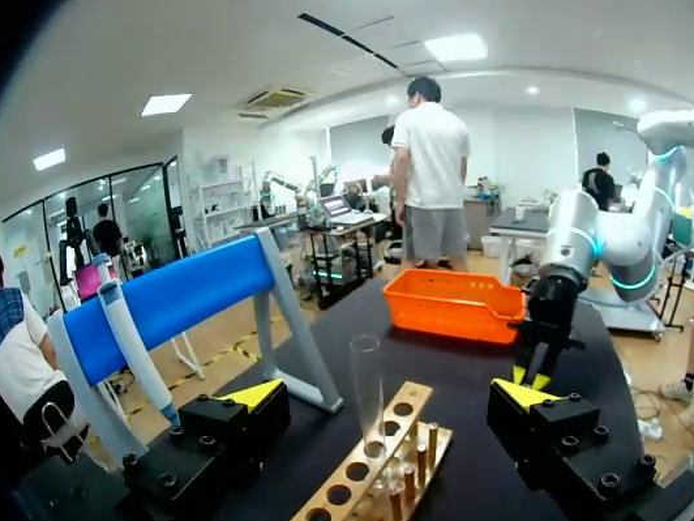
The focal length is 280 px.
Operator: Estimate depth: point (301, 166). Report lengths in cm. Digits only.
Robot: 588.1
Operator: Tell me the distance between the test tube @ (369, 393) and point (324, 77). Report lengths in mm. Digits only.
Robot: 4010
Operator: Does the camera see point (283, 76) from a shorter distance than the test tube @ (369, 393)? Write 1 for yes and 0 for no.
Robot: 0
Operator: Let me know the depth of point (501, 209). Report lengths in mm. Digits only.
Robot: 4198
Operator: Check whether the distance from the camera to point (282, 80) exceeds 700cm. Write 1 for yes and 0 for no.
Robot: 0
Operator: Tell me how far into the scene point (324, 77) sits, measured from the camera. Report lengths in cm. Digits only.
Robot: 320.7
